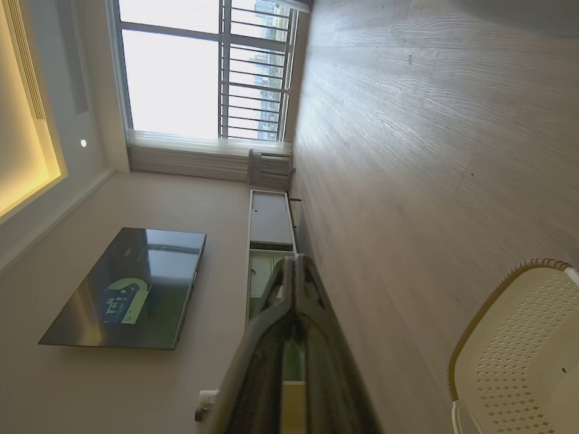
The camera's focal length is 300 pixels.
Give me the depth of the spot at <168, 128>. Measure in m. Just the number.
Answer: 3.937
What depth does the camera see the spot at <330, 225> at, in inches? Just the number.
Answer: 75.1
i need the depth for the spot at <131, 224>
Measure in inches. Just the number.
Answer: 112.9
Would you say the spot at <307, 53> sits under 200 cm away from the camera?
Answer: Nope.
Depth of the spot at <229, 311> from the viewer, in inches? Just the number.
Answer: 80.5
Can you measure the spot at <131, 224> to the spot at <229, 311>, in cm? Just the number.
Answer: 149.2
